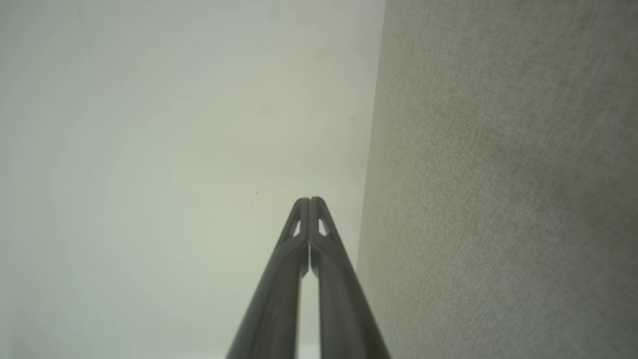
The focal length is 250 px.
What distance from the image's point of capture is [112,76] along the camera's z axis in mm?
376
